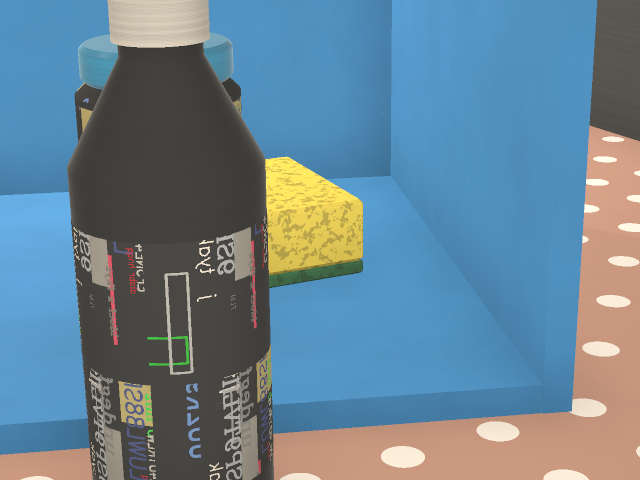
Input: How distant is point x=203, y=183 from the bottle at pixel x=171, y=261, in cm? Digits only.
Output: 2.5
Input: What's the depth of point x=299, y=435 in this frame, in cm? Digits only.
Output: 45.2
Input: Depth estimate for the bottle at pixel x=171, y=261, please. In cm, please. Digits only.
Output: 35.5
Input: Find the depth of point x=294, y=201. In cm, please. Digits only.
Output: 56.9
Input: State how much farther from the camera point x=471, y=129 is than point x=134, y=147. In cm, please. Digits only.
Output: 19.6
